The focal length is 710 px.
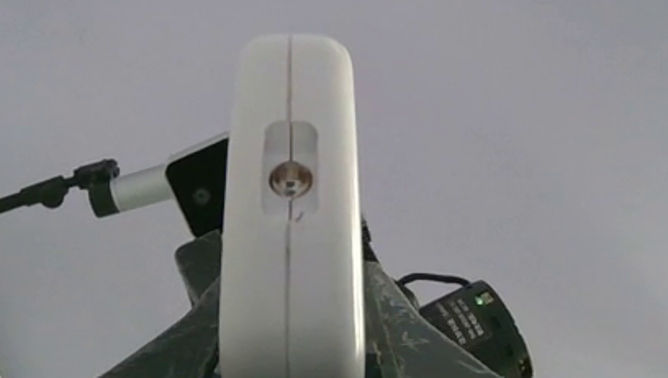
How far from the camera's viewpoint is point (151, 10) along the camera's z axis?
2.773 ft

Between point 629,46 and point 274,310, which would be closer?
point 274,310

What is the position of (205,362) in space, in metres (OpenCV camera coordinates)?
(-0.016, 0.022, 0.089)

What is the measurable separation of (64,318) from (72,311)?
0.012 metres

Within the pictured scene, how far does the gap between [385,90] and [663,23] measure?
1.252ft

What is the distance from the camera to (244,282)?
82 millimetres

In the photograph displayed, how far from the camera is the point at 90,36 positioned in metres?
0.834

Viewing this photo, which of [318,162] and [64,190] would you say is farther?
[64,190]

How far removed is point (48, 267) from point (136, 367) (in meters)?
0.783

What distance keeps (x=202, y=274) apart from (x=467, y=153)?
2.107 feet

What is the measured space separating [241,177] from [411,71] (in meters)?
0.808

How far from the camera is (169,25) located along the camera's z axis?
2.777ft

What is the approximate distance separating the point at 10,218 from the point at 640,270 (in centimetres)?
76.7

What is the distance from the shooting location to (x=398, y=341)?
3.87 inches

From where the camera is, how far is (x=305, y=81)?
0.320ft

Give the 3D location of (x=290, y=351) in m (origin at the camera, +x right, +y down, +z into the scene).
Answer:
(-0.005, 0.018, 0.080)

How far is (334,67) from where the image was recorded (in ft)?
0.324

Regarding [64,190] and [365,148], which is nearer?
[64,190]

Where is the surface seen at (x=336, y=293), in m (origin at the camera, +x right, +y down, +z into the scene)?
(0.000, 0.012, 0.083)

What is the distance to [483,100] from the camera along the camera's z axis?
2.901 feet

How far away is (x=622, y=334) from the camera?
87.9 centimetres

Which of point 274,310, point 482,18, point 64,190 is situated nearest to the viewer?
point 274,310

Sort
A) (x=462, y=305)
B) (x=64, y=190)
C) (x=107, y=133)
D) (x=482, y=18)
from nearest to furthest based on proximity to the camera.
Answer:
(x=462, y=305) < (x=64, y=190) < (x=107, y=133) < (x=482, y=18)
